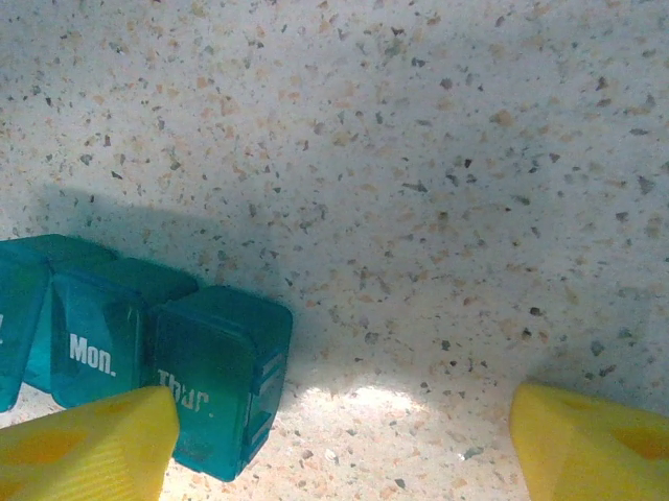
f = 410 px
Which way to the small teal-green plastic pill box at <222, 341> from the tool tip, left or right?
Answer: Left
